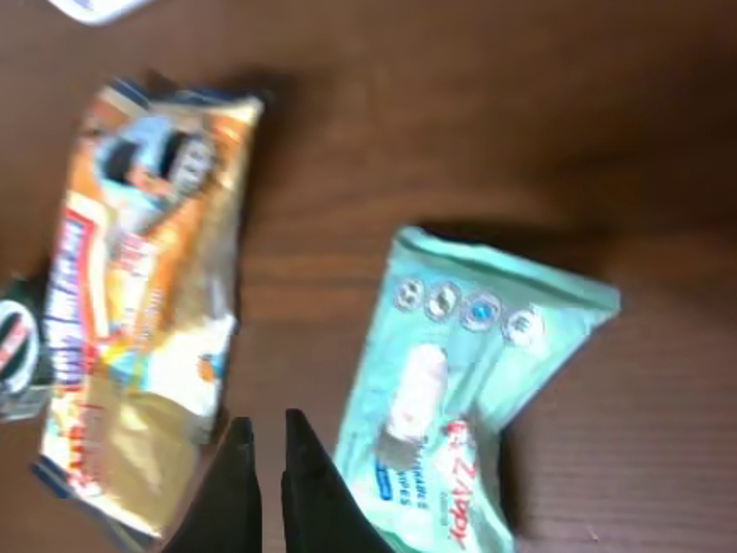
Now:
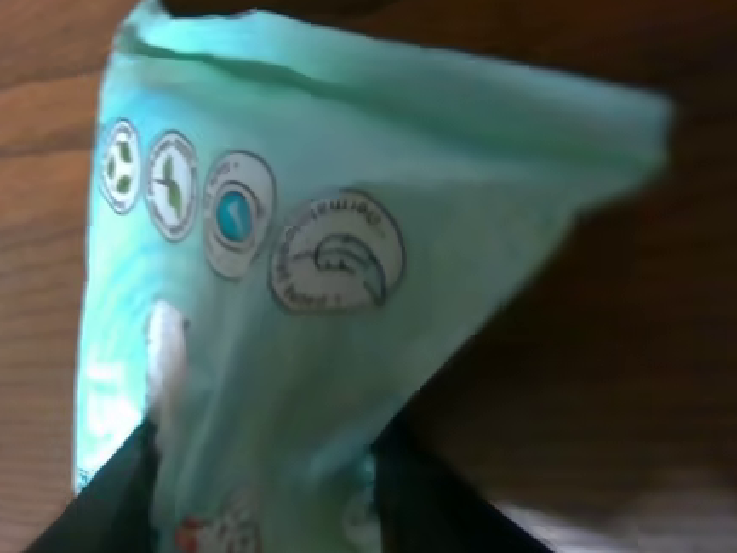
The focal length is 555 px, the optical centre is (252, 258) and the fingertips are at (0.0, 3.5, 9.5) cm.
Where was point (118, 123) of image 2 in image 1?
[411, 275]
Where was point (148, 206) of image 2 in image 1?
[425, 308]
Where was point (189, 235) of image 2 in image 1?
[450, 318]
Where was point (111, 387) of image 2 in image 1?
[384, 386]
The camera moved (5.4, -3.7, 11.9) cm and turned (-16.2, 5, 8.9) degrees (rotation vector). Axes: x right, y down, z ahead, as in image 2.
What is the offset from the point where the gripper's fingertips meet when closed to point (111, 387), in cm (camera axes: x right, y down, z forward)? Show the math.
In image 1: (384, 386)
Lens distortion: small
Without the rotation = (384, 386) rotated by (16.2, -5, -8.9) degrees = (337, 209)
Shift in x = 337 − 111 = 226 px
Pixels from centre = 337 − 252 = 85 px
Depth = (focal length × move right − pixels from centre × move ahead) / shift = (555 × 5.4 − 85 × 11.9) / 226 = (2997 − 1011.5) / 226 = 1985.5 / 226 = 8.8 cm
Right of the camera = (x − centre x) × depth / focal length = (111 − 252) × 8.8 / 555 = -2.2 cm
Down from the camera = (y − centre y) × depth / focal length = (387 − 258) × 8.8 / 555 = 2.0 cm
From the fingertips = (right, down, depth) − fingertips = (-2.2, 2.0, 8.8) − (0.0, 3.5, 9.5) = (-2.2, -1.5, -0.7) cm
Between the fingers? maybe
